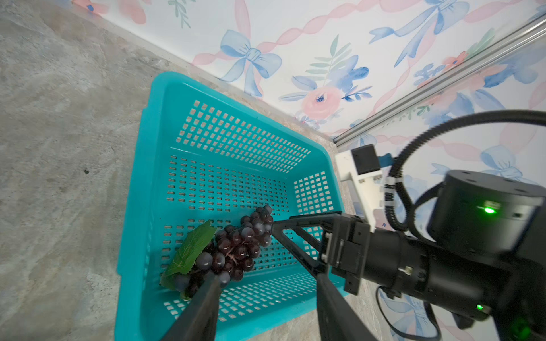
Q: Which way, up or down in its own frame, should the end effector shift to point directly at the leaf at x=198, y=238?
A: Down.
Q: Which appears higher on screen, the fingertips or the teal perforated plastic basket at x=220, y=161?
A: The teal perforated plastic basket at x=220, y=161.
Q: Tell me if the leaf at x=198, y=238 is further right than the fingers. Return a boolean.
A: False
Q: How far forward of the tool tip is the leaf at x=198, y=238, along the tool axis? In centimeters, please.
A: 12 cm.
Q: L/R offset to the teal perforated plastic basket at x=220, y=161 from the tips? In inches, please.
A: Left 3 in.
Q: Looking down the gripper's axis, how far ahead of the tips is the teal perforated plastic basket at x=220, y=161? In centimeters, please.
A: 25 cm.
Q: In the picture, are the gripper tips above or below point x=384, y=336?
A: Above.
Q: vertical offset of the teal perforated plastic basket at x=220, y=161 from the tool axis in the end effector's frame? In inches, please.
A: Down 2 in.
